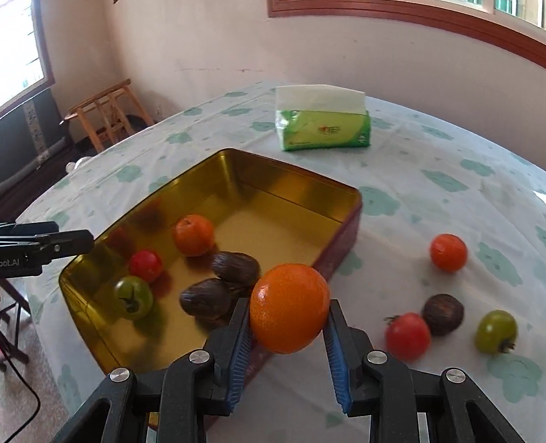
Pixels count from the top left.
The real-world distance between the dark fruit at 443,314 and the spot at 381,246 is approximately 95 millimeters.
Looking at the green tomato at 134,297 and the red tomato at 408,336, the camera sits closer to the red tomato.
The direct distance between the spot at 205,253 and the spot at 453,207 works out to 286 millimeters.
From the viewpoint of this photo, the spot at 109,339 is 187 millimeters away.
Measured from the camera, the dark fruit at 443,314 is 158 millimeters away.
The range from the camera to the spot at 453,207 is 268 millimeters.
